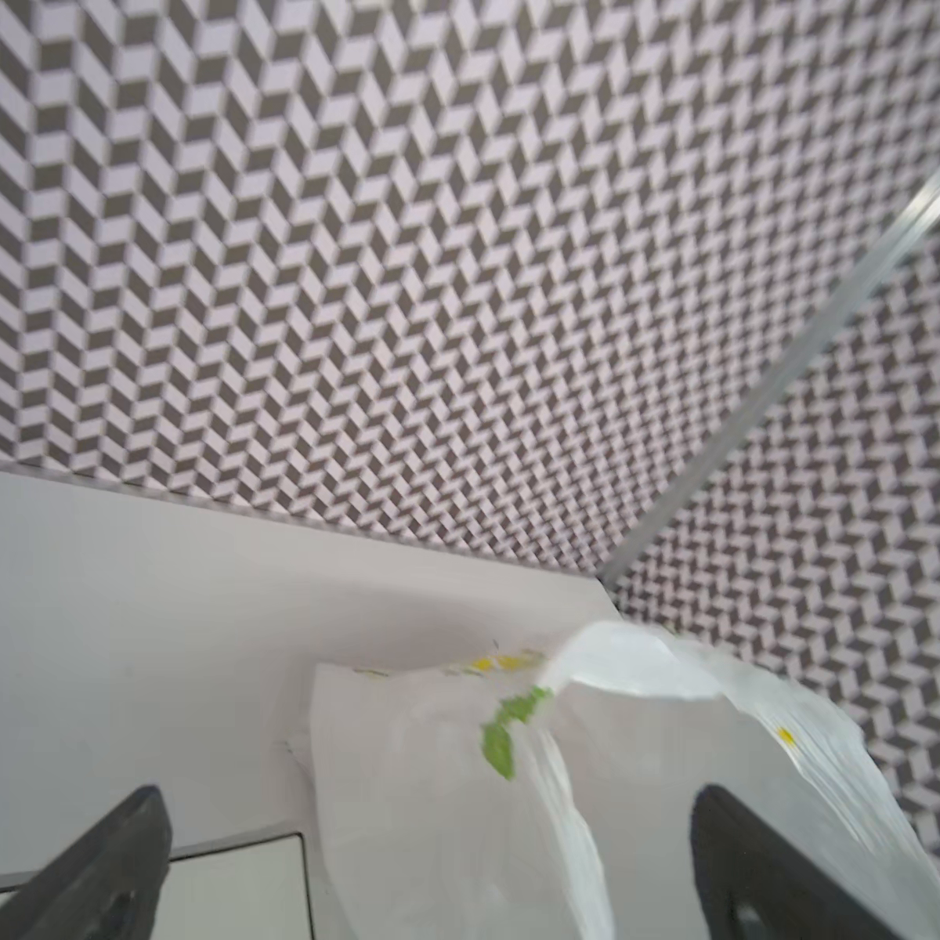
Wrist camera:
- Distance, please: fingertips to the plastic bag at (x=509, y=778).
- 15.9 cm
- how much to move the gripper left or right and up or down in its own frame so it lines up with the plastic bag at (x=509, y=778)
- right by 4.3 cm / down by 11.7 cm
